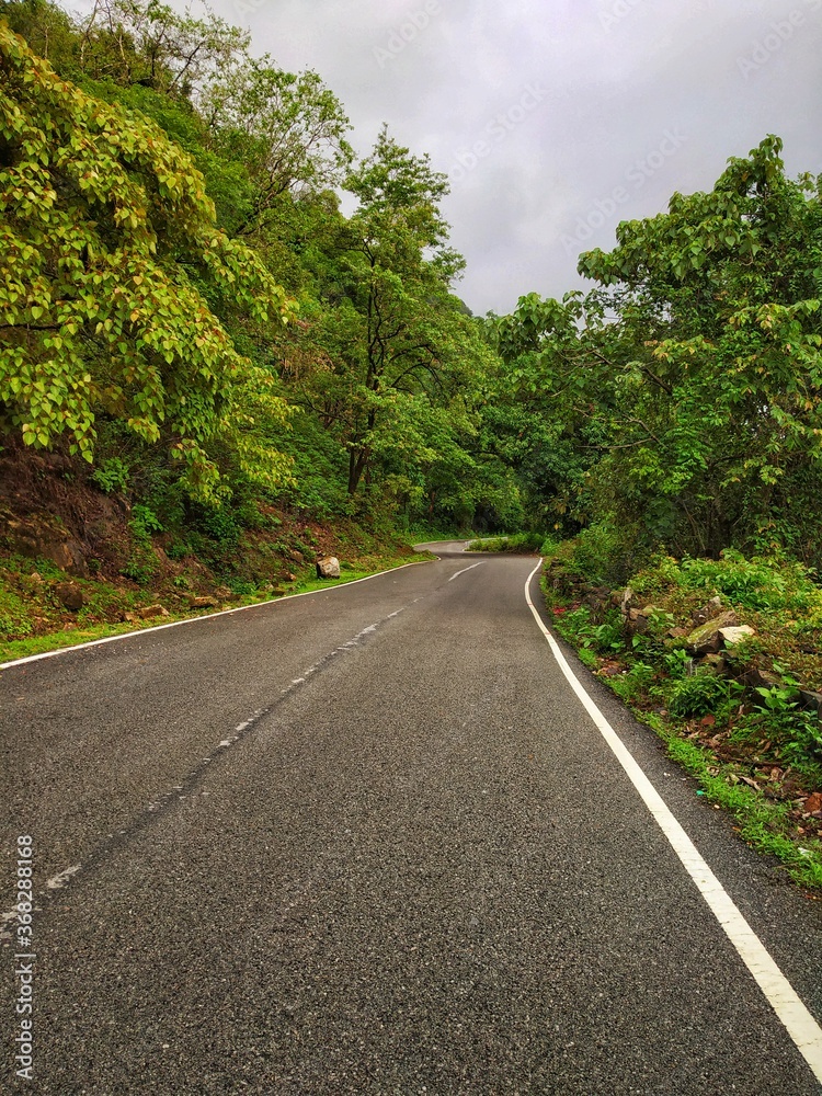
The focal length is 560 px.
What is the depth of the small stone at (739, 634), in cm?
557.0
